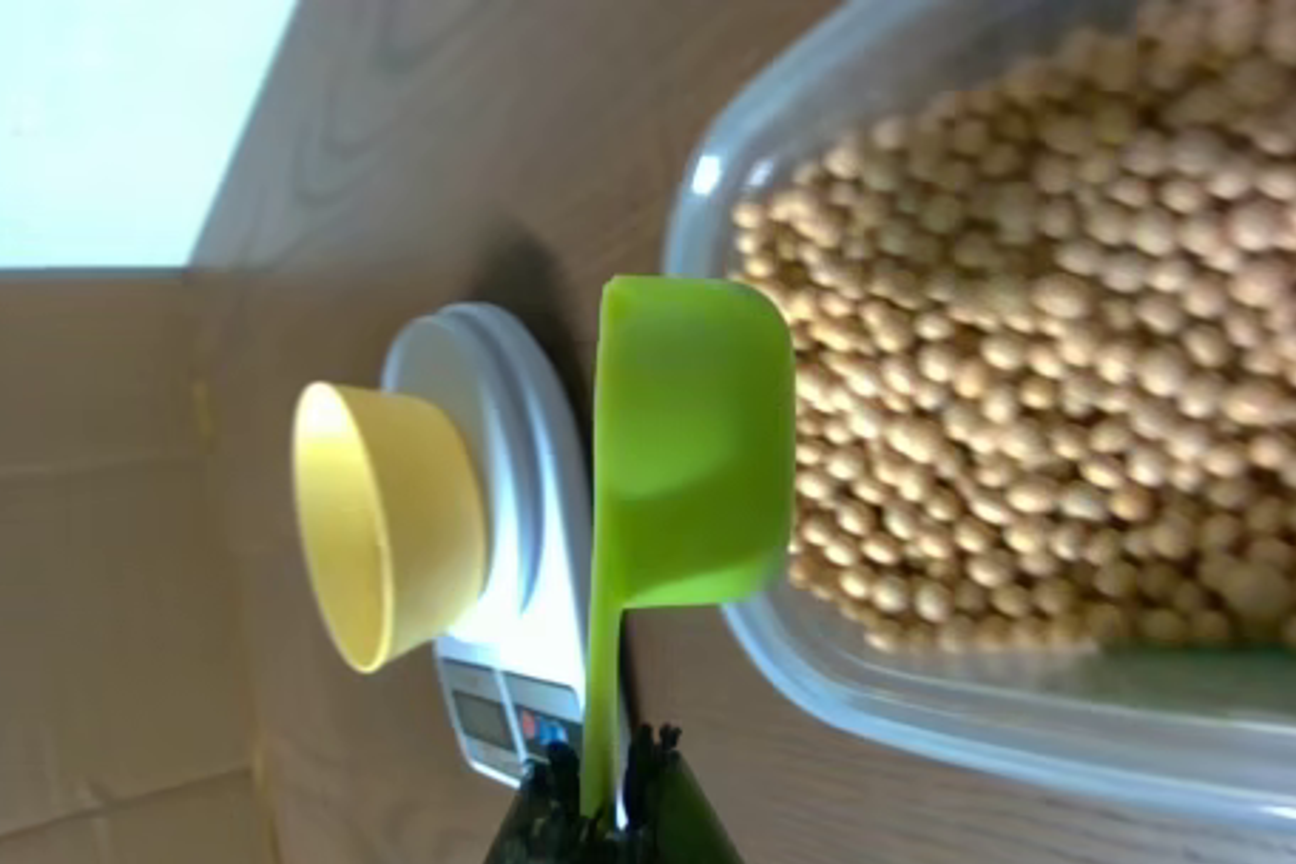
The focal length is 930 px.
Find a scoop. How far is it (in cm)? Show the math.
Pixel: (683, 441)
Opposite edges: (595, 544), (785, 551)
Size in pixels = √((785 - 595)² + (551 - 544)²) = 190 px
Physical size ≈ 2.3 cm
Depth = focal length · physical size / size in pixels = 930 · 2.3 / 190 = 11.3 cm
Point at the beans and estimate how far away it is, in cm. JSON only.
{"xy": [1132, 370], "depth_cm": 13.6}
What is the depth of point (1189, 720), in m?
0.117
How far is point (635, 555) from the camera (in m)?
0.106
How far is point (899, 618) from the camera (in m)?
0.167
